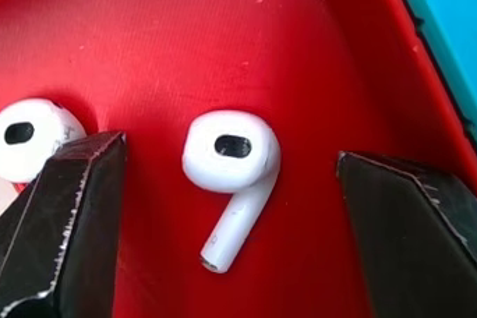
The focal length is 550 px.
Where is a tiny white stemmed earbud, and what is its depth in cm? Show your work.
Location: (230, 149)
Endpoints: (231, 110), (231, 264)
Span in pixels = 264 - 110 = 154 px
Actual span ≈ 2.9 cm
Depth = focal length × actual span / span in pixels = 550 × 2.9 / 154 = 10.4 cm
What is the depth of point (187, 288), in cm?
10.6
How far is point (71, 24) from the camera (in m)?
0.104
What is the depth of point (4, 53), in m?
0.105
